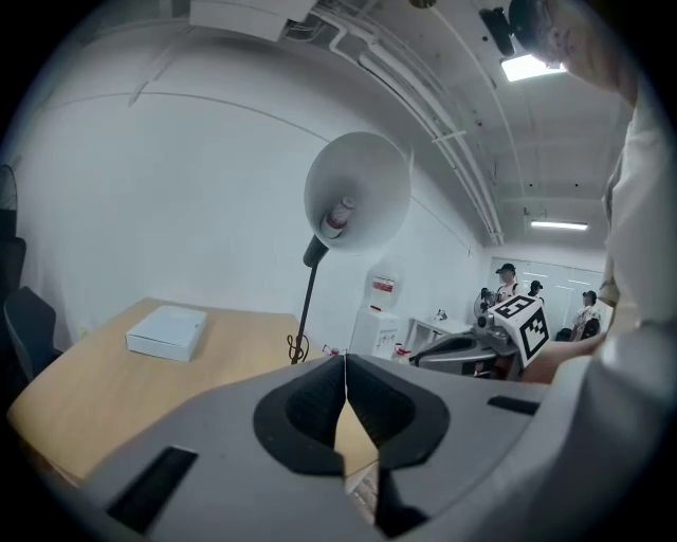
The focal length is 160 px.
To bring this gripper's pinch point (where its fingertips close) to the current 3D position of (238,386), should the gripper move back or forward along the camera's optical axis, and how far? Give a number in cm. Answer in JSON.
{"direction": "back", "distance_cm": 4.4}

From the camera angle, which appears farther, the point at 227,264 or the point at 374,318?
the point at 374,318

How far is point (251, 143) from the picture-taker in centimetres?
79.6

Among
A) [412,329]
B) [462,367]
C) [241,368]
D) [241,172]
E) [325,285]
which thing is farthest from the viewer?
[412,329]

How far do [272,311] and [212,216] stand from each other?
731 millimetres

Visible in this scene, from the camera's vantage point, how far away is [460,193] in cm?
241.2

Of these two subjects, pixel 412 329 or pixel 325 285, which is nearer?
pixel 325 285

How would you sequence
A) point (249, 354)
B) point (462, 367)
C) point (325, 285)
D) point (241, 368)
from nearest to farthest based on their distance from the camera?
point (462, 367) < point (241, 368) < point (249, 354) < point (325, 285)

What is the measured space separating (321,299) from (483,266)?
492.2 centimetres

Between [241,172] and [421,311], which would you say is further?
[421,311]

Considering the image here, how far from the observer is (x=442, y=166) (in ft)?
6.546

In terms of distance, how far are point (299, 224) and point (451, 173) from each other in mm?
2822

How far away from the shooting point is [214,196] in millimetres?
755

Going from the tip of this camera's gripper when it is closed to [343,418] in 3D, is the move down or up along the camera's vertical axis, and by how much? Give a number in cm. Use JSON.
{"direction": "down", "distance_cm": 35.4}

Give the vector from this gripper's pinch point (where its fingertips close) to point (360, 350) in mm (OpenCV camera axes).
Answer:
(165, 645, 1225)

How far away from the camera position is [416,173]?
1.653 metres

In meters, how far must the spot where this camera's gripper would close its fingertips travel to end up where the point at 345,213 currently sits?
0.196

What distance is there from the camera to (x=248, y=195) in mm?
864

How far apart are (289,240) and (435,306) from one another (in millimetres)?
2343

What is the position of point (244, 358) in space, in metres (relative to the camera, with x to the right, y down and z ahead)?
(-0.360, 0.321, 0.504)

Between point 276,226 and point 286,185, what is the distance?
0.947ft

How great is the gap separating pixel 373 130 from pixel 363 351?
212.1 cm

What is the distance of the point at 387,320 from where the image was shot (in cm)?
125.5

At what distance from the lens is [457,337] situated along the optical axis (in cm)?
20.1

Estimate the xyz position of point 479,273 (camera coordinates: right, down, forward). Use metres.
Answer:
(3.842, 0.021, 3.591)

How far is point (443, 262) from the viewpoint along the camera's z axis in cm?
223.7

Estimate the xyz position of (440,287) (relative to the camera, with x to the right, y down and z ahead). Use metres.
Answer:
(1.583, 0.231, 2.284)
